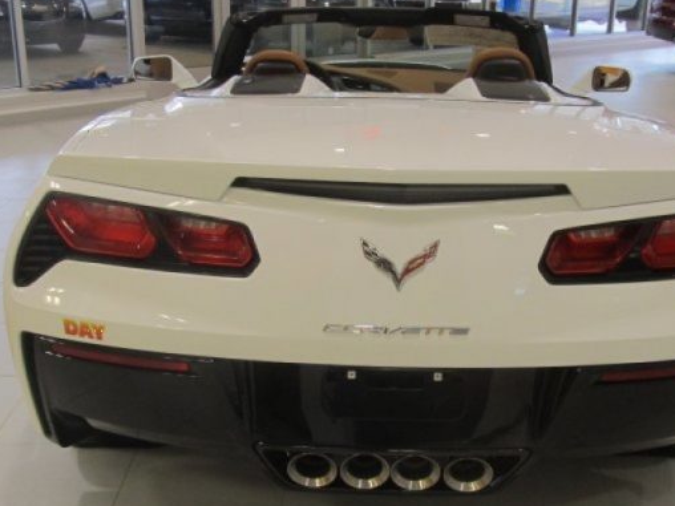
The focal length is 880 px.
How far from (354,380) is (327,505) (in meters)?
0.60

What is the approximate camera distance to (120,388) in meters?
1.60

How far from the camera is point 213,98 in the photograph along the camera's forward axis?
2.18 m

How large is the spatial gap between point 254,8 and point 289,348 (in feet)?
28.3

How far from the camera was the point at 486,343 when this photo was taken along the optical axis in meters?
1.48

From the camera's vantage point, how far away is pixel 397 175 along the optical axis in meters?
1.54

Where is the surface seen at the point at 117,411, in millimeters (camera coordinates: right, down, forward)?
(-411, 296, 1639)

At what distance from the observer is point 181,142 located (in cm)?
169

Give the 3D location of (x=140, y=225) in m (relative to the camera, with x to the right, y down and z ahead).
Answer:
(-0.36, -0.05, 1.59)

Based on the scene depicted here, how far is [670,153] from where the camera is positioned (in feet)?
5.55

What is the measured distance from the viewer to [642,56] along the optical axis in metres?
12.3

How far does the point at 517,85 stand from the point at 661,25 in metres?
8.35

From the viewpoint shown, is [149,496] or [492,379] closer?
[492,379]

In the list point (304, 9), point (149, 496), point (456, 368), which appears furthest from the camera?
point (304, 9)

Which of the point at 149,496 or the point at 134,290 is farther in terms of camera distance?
the point at 149,496

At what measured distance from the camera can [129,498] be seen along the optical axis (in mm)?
2020

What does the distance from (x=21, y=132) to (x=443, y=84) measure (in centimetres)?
491

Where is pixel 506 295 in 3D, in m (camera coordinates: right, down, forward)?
(0.29, 0.07, 1.49)

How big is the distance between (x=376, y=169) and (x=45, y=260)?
0.64 metres

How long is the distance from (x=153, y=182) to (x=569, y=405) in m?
0.85

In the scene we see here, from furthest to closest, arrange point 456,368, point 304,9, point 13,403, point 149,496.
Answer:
point 304,9, point 13,403, point 149,496, point 456,368

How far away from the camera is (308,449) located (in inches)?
62.9

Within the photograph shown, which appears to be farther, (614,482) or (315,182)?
(614,482)
